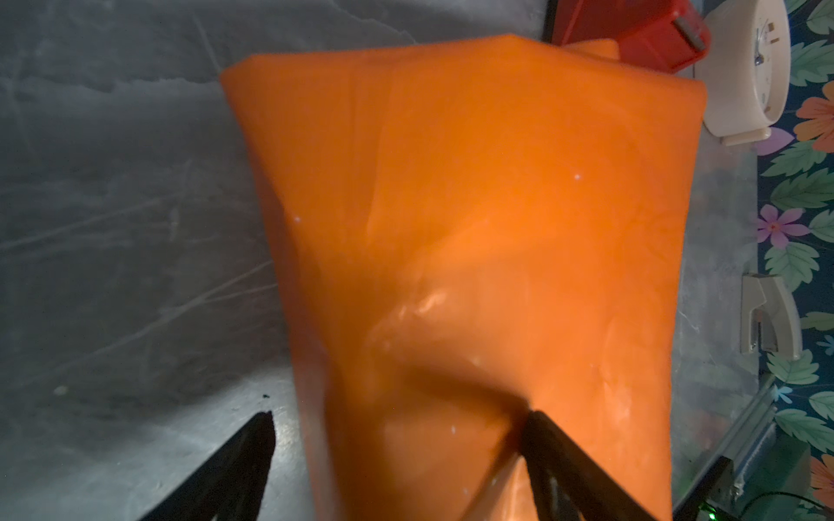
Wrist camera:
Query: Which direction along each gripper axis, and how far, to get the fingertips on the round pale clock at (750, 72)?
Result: Right by 0.284 m, up by 0.109 m, forward by 0.210 m.
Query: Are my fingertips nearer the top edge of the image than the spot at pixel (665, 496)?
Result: Yes.
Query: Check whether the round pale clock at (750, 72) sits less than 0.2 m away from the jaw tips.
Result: No.
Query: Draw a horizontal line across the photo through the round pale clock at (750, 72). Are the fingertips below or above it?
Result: Below.
